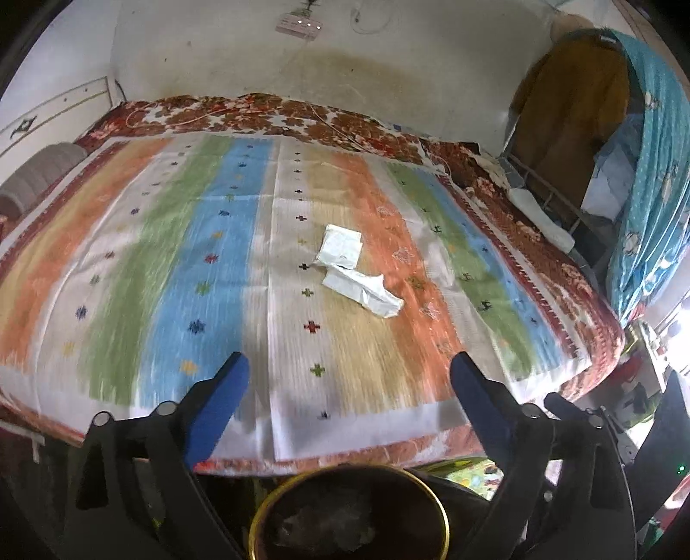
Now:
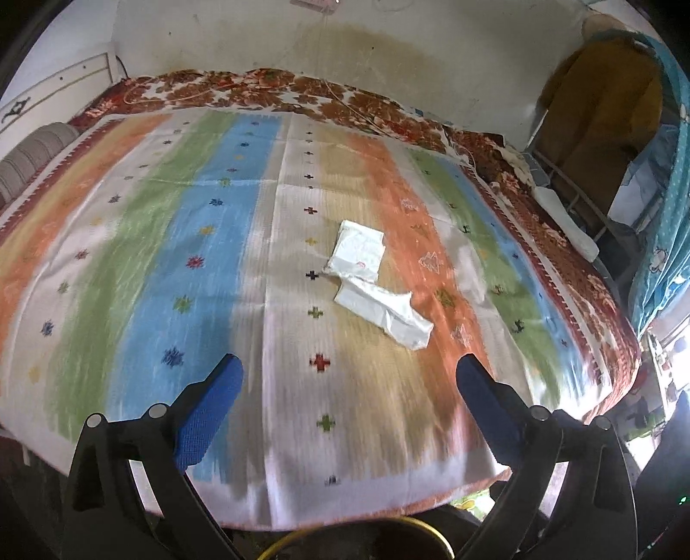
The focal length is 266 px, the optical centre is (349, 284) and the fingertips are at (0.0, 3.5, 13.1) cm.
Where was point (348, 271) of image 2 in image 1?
[332, 261]
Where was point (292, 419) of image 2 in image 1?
[291, 366]
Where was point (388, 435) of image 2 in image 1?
[367, 380]
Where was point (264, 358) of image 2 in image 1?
[269, 324]
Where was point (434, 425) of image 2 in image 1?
[406, 376]
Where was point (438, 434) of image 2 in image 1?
[410, 383]
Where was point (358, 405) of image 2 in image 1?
[342, 357]
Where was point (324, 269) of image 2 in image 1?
[314, 261]
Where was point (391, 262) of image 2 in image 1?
[368, 256]
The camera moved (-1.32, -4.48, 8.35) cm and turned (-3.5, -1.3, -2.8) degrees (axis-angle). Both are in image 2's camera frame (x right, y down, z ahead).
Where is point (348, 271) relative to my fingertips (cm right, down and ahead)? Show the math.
Same point in image 1: (332, 261)
Lens distortion: small
With the camera's turn undone = (332, 261) rotated by (3.5, 1.3, 2.8) degrees = (339, 244)
Disparity in y = 244 - 271 = -27 px
Pixels from centre = 244 - 284 = -40 px
Depth = (focal length * move down - pixels from centre * move ahead) / disparity = (266 * (-4.48) - (-40) * 8.35) / (-27) = (-1191.68 - (-334)) / (-27) = -857.68 / (-27) = 31.8 cm
Right of the camera = (x - centre x) * depth / focal length = (348 - 349) * 31.8 / 266 = -0.1 cm
Down from the camera = (y - centre y) * depth / focal length = (271 - 284) * 31.8 / 266 = -1.6 cm
Offset = (right, down, depth) - fingertips = (-0.1, -1.6, 31.8) - (0.0, 3.5, 13.1) = (-0.1, -5.1, 18.7) cm
Between the fingers? no
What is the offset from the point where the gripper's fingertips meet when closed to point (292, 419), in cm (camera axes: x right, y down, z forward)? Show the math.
Same point in image 1: (291, 366)
Lens distortion: too large to triangulate
Depth by eye: about 20.3 cm
Right of the camera: about -4.9 cm
Down from the camera: about 11.6 cm
Offset = (right, down, depth) - fingertips = (-4.9, 11.6, 20.3) - (0.0, 3.5, 13.1) = (-4.9, 8.1, 7.2) cm
Between the fingers? no
